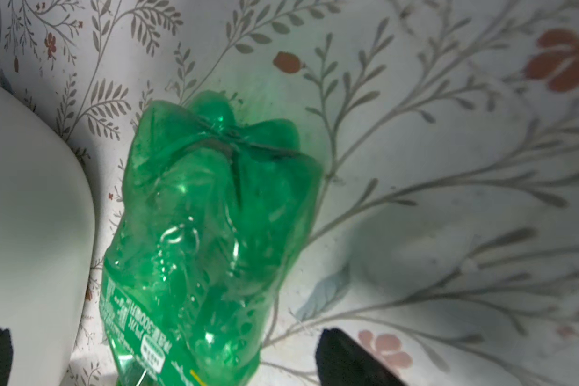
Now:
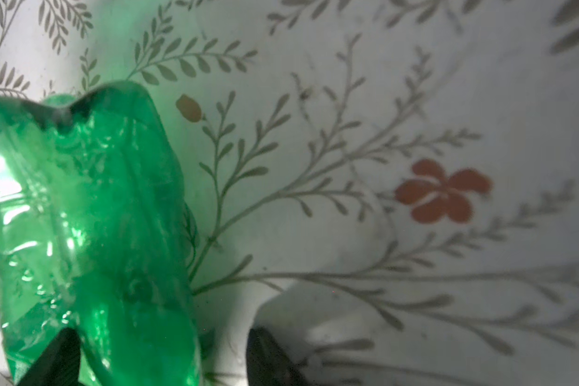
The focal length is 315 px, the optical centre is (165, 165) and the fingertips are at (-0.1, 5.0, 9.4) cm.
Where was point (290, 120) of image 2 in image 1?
[394, 40]
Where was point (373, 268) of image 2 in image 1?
[516, 153]
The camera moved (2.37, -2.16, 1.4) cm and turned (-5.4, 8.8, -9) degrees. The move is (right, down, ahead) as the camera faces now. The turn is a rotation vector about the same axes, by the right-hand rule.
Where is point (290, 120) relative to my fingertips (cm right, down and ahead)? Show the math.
In image 1: (394, 40)
Lens distortion: small, but non-square pixels can throw off triangulation
Depth by eye ~ 8.2 cm
Right of the camera = (x - centre x) * depth / focal length = (290 - 165) * 8.2 / 315 = 3.3 cm
Down from the camera = (y - centre y) * depth / focal length = (120 - 165) * 8.2 / 315 = -1.2 cm
Offset = (right, down, depth) - fingertips = (3.3, -1.2, 8.2) - (-0.1, 5.0, 9.4) = (3.4, -6.2, -1.2) cm
Between the fingers? no
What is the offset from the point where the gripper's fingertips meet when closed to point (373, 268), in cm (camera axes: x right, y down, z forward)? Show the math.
In image 1: (516, 153)
Lens distortion: small
Corrected for the turn = (516, 153) rotated by (5.4, -8.8, 9) degrees = (423, 171)
Disparity in y = 171 - 268 = -97 px
Pixels from centre = 171 - 165 = 6 px
Depth = (focal length * move down - pixels from centre * move ahead) / disparity = (315 * (-2.16) - 6 * 1.4) / (-97) = (-680.4 - 8.4) / (-97) = -688.8 / (-97) = 7.1 cm
Right of the camera = (x - centre x) * depth / focal length = (373 - 165) * 7.1 / 315 = 4.7 cm
Down from the camera = (y - centre y) * depth / focal length = (268 - 165) * 7.1 / 315 = 2.3 cm
Offset = (right, down, depth) - fingertips = (4.7, 2.3, 7.1) - (-0.1, 5.0, 9.4) = (4.8, -2.7, -2.3) cm
Between the fingers? no
